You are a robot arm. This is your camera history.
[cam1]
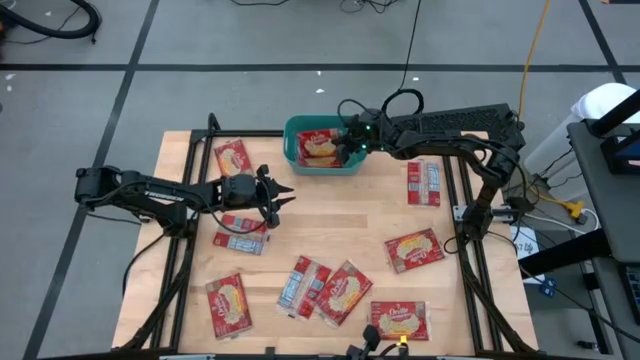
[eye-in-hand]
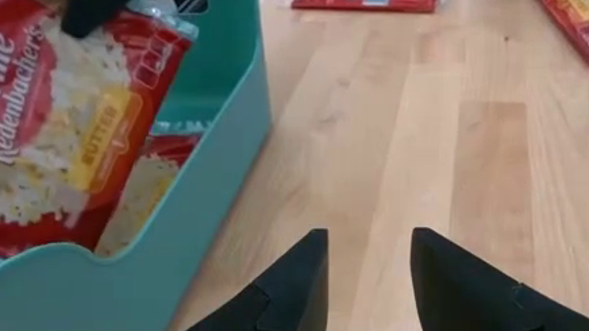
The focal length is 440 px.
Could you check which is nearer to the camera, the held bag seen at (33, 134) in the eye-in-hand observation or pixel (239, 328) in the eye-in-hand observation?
Pixel (239, 328) in the eye-in-hand observation.

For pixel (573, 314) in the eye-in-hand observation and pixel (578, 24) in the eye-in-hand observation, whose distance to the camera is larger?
Pixel (578, 24) in the eye-in-hand observation.

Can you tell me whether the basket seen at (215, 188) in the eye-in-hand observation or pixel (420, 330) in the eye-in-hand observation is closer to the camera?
Pixel (420, 330) in the eye-in-hand observation.

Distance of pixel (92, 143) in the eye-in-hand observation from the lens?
247 mm.

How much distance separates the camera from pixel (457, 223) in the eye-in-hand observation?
261 mm.

